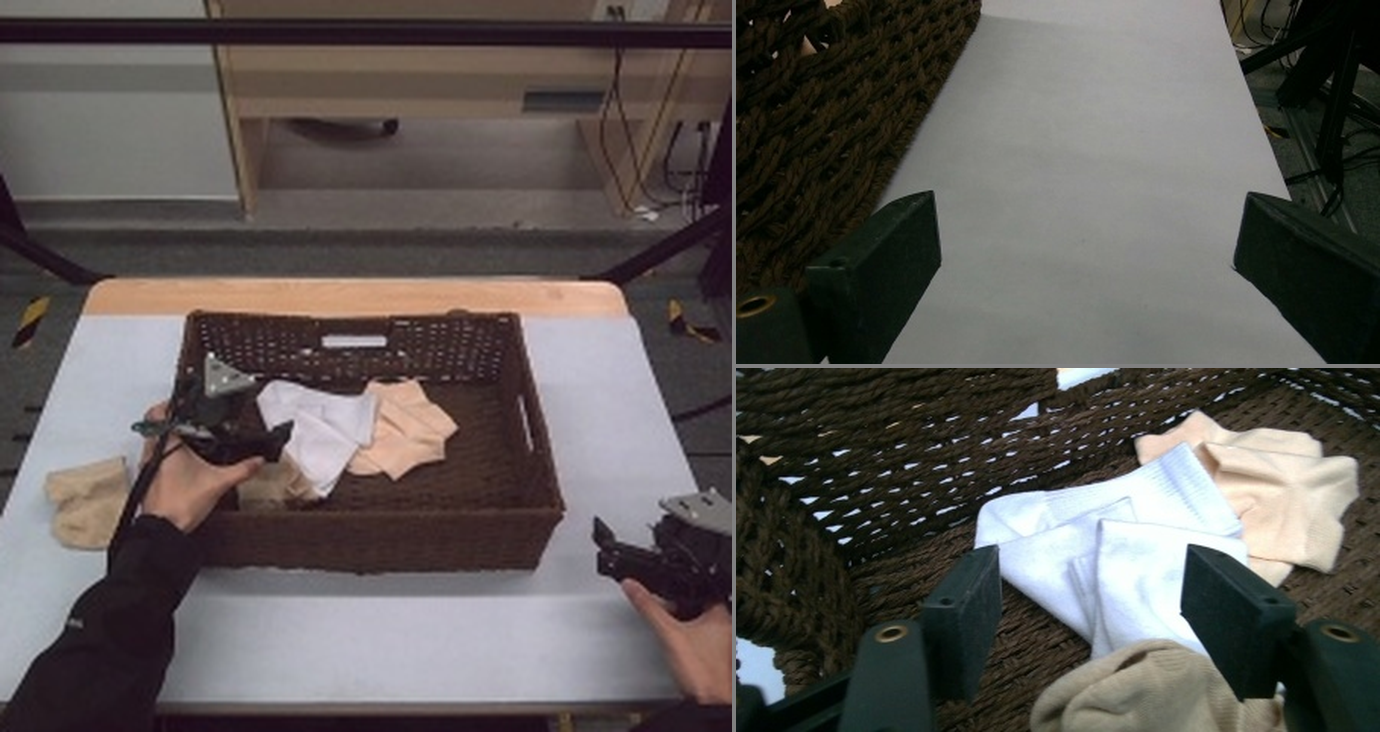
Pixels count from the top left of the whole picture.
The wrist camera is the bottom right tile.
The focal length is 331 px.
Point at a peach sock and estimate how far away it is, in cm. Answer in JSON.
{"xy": [1285, 491], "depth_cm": 19.7}
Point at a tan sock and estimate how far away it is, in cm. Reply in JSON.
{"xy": [1146, 689], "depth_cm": 10.9}
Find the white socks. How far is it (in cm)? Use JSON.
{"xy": [1100, 556], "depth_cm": 15.3}
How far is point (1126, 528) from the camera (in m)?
0.154
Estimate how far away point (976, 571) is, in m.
0.087
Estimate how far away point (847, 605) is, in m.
0.157
